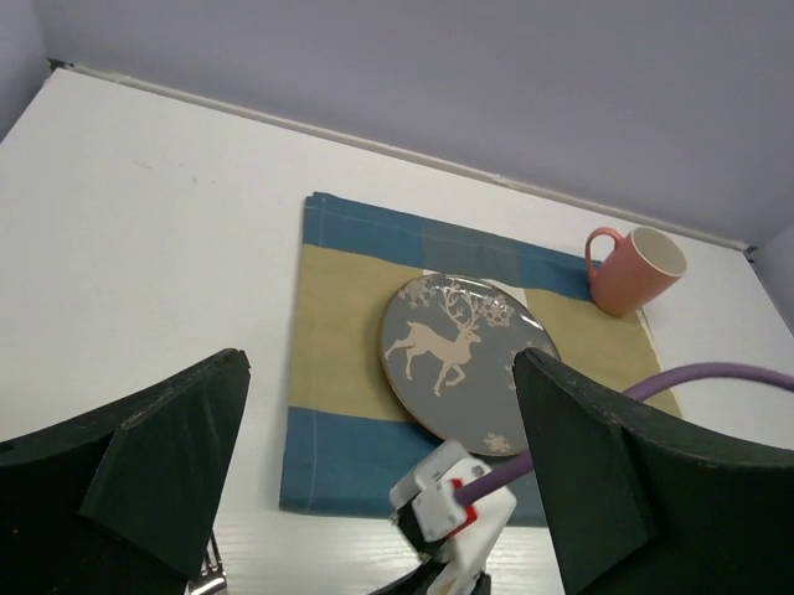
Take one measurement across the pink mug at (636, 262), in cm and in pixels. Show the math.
Physical span ~ 10.2 cm
Opposite edges: (636, 228), (636, 309)
Span in pixels = 309 - 228 = 81 px
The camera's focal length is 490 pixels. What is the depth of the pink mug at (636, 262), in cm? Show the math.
Distance = focal length * physical span / span in pixels = 490 * 10.2 / 81 = 61.7 cm
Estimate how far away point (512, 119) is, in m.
0.688
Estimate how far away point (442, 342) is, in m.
0.518
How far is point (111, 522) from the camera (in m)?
0.081
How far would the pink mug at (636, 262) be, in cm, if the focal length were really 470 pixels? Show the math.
Distance = focal length * physical span / span in pixels = 470 * 10.2 / 81 = 59.2 cm
